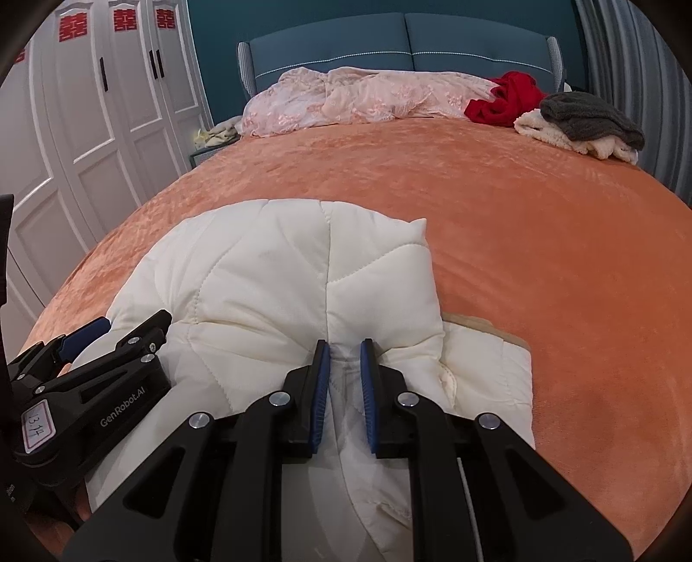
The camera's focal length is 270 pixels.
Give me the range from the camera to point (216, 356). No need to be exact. ~11 cm.
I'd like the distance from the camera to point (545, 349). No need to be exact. ~13 cm.
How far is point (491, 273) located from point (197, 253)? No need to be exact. ~21 cm.
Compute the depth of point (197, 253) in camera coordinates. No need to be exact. ~14 cm.
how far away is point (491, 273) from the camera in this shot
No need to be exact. ~19 cm.
